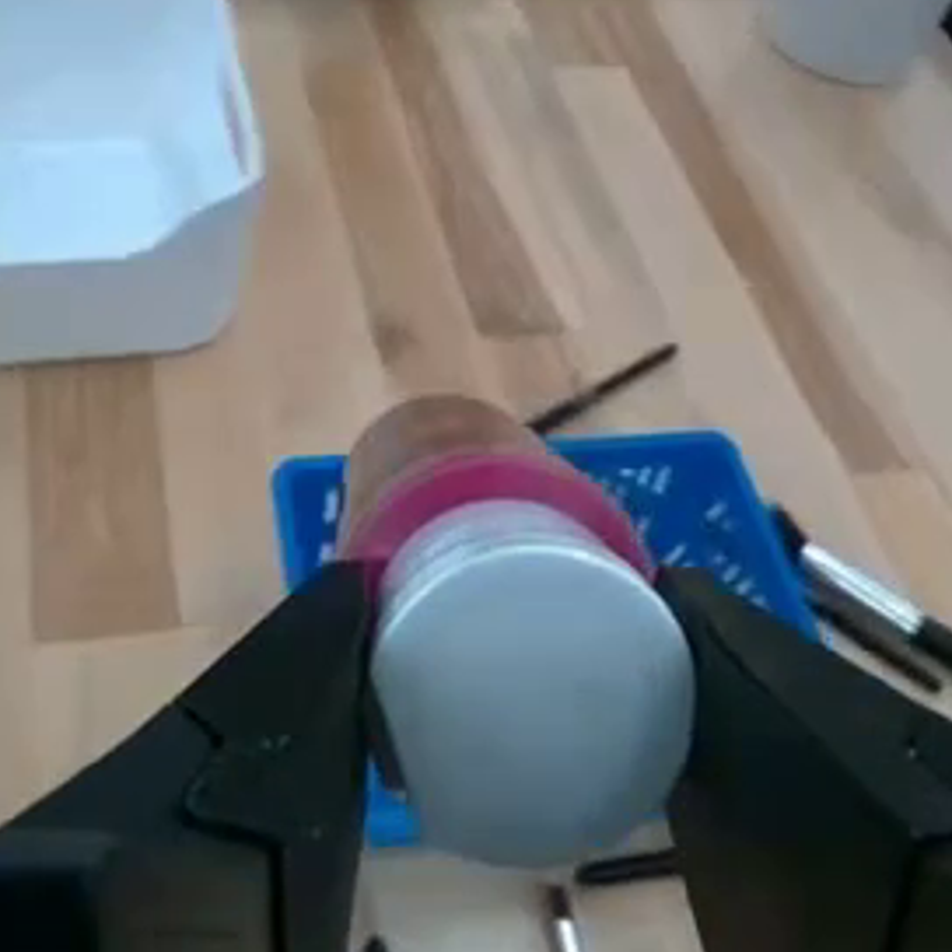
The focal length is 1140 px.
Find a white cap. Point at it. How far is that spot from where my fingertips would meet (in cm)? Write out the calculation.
Where the fingertips would meet: pixel (518, 614), depth: about 10.9 cm
White cap: pixel (533, 663), depth: about 8.8 cm
Forward = object depth - fingertip depth = 8.8 - 10.9 = -2.1 cm
Right of the fingertips: about -0.1 cm
Down from the fingertips: about 0.0 cm
Straight-line distance = sqrt(forward^2 + right^2 + down^2) = sqrt((-2.1)^2 + (-0.1)^2 + 0.0^2) = 2.1 cm
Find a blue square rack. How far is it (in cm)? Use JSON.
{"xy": [673, 477], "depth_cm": 38.2}
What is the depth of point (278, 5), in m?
0.59
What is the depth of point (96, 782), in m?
0.07
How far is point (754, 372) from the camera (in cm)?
48.0
